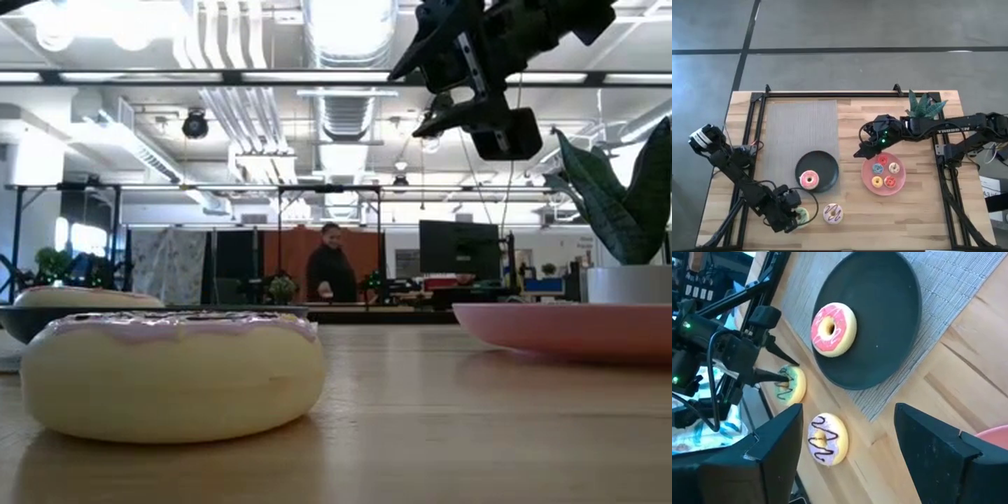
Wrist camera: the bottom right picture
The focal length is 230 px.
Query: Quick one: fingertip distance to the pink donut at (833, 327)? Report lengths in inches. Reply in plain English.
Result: The separation between the fingertips and the pink donut at (833, 327) measures 10.6 inches.
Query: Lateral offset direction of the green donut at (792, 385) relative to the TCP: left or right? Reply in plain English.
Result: The green donut at (792, 385) lies to the gripper's left.
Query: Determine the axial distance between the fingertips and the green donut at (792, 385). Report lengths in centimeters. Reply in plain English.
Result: Along the gripper's pointing direction, the green donut at (792, 385) lies ahead of the fingertips by 30.7 centimeters.
